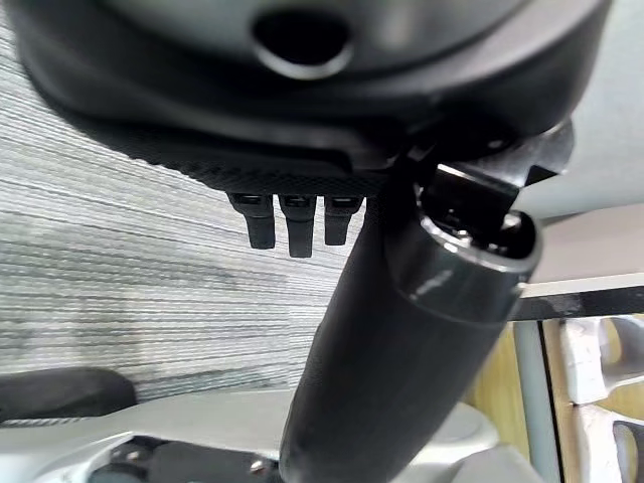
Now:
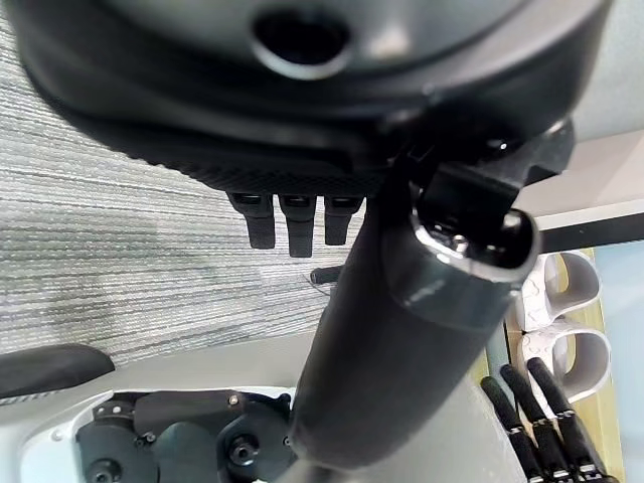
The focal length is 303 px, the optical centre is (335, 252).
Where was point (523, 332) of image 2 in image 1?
[575, 404]
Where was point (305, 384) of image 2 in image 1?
on the gripper
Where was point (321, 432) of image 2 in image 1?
on the gripper
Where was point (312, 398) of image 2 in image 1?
on the gripper
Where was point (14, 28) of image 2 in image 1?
on the gripper
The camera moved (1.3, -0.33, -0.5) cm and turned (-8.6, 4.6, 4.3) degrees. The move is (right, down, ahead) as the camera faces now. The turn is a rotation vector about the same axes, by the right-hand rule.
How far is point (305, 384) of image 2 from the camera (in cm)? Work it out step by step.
In image 1: it moves with the camera, so can't triangulate
Estimated depth ~ 9.2 cm
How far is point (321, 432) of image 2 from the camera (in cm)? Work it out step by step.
In image 1: it moves with the camera, so can't triangulate
Estimated depth ~ 9.1 cm
